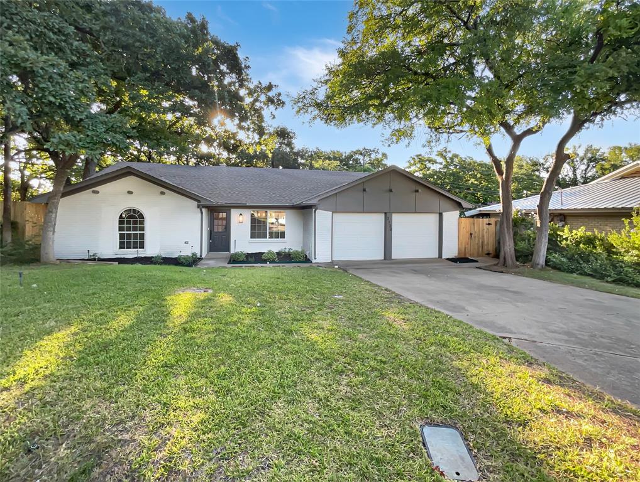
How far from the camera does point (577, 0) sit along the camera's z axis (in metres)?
7.33

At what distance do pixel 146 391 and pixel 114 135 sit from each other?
9497 mm

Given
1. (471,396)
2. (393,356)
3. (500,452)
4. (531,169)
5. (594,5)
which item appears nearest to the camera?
(500,452)

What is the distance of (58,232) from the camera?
39.3 ft

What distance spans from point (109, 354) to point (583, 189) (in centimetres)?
2171

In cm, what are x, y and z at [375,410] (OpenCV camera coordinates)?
(49, 150, 269)

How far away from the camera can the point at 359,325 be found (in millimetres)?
4844

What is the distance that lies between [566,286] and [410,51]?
8687mm

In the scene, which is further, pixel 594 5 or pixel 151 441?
pixel 594 5

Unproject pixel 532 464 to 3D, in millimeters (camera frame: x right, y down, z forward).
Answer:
(1509, 1589, 2162)

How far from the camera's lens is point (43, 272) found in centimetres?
870

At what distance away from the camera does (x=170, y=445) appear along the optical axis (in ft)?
7.38

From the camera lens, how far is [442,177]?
3092cm

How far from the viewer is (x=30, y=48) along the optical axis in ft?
25.5

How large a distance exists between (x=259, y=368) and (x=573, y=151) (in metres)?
43.3

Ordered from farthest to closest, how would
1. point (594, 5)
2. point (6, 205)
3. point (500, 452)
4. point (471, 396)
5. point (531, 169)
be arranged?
point (531, 169) > point (6, 205) > point (594, 5) > point (471, 396) > point (500, 452)

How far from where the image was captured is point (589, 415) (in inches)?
106

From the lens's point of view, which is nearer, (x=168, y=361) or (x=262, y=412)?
(x=262, y=412)

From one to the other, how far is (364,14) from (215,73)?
5664 mm

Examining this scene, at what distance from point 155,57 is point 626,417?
43.9 ft

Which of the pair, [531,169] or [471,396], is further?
[531,169]

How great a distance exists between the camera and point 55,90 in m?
8.09

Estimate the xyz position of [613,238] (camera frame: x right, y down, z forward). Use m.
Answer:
(10.09, -0.10, 10.44)
